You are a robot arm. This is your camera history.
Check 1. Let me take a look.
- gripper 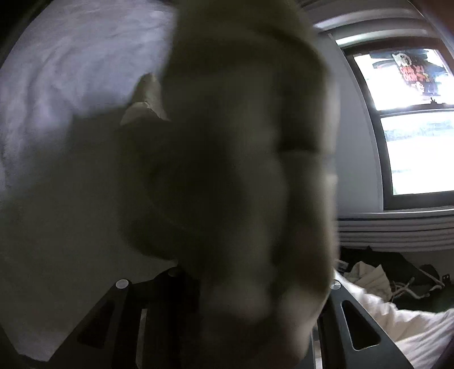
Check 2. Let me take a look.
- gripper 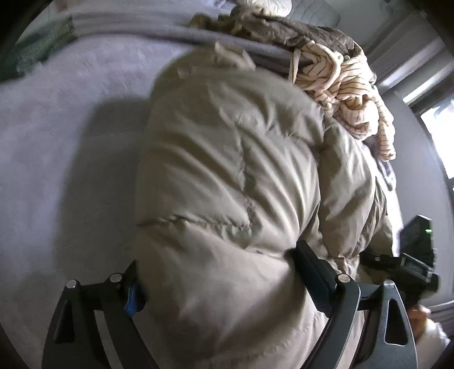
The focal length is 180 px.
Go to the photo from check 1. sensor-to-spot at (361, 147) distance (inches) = 32.5
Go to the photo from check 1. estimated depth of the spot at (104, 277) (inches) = 7.2
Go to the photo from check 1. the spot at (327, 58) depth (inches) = 35.3
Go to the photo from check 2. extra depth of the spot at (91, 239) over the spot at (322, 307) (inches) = 1.9
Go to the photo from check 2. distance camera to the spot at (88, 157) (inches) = 5.0
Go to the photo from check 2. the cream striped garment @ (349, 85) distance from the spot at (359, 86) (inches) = 1.5
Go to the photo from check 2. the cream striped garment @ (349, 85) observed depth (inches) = 13.0
